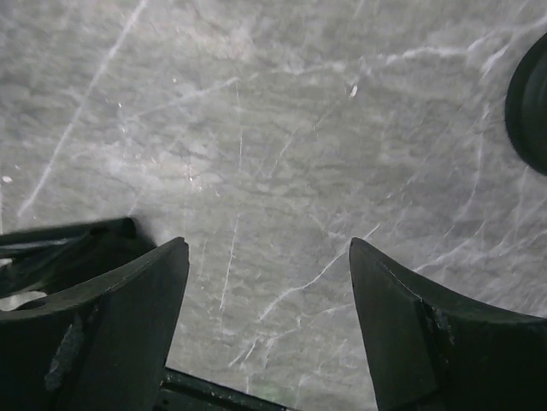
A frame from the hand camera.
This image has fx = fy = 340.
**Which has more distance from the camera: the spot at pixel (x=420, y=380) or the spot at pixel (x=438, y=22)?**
the spot at pixel (x=438, y=22)

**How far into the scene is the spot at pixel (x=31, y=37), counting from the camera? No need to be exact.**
25 cm

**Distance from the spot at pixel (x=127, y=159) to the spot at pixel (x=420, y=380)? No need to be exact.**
26 cm

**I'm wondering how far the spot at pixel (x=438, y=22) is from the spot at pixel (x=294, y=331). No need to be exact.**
26 cm

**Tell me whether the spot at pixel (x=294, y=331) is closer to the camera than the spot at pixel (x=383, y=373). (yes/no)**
no

